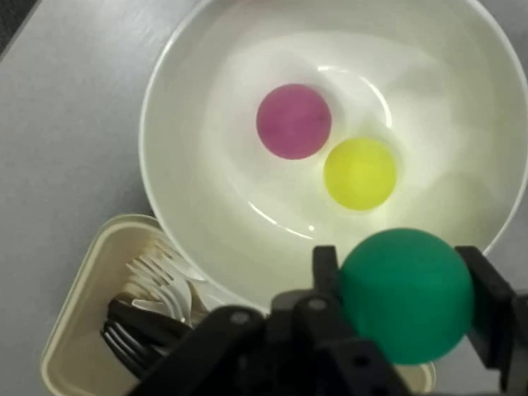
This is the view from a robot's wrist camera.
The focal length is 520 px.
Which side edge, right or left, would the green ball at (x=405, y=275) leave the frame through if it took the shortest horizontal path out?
right
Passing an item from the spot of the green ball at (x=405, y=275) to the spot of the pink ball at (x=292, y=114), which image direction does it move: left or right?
left
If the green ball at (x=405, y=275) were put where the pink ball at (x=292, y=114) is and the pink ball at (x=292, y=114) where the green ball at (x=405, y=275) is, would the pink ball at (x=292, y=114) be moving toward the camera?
yes
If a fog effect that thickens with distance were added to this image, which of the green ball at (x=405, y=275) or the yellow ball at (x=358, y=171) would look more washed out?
the yellow ball
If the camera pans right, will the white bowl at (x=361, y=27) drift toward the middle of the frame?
yes
